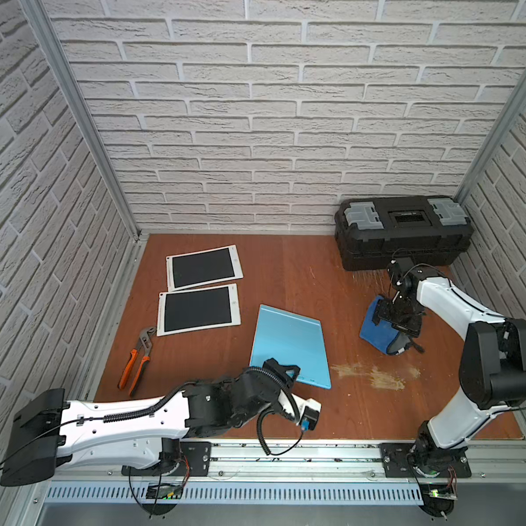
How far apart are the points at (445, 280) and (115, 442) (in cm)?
65.9
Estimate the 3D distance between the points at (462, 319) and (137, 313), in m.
0.875
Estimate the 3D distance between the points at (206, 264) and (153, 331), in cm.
29.3
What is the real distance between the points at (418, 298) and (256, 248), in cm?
65.0
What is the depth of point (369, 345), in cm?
92.1
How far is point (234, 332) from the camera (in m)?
0.962
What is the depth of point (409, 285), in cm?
69.6
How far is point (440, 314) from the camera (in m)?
0.617
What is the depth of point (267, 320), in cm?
94.2
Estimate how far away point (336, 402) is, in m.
0.845
